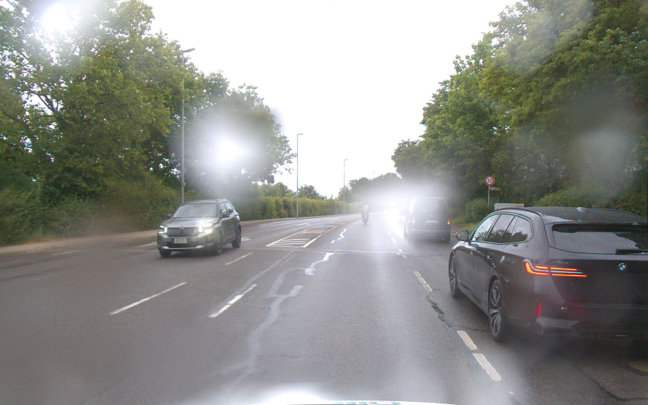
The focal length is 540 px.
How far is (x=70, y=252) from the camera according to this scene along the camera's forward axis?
18.6m

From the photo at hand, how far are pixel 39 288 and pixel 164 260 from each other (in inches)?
199

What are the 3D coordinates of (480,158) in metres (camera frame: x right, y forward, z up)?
(9.80, 35.33, 2.53)

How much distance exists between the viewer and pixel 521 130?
722 inches

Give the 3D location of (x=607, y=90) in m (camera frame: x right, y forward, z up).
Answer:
(8.68, 16.99, 3.22)

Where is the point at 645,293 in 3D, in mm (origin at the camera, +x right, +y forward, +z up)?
(2861, 4925, -816)

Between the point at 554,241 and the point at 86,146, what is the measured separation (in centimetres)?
2488

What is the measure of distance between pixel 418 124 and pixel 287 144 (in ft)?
44.0

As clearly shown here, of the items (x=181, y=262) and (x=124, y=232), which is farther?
(x=124, y=232)

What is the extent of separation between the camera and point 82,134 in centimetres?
2561

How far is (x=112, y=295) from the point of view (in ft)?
29.9

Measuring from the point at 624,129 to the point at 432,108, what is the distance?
105ft

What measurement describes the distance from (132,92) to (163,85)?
32.6 feet

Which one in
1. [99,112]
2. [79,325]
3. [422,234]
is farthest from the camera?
[99,112]

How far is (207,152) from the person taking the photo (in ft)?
136

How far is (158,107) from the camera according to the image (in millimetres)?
30962

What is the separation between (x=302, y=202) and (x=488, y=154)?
145ft

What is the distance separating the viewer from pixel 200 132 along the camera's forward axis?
119 feet

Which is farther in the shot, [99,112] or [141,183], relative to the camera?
[141,183]

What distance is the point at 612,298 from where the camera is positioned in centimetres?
490

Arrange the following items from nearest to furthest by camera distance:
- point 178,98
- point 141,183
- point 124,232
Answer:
point 124,232 < point 141,183 < point 178,98

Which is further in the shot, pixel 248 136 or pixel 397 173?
pixel 397 173

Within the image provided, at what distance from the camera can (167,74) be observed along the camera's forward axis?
91.8 feet
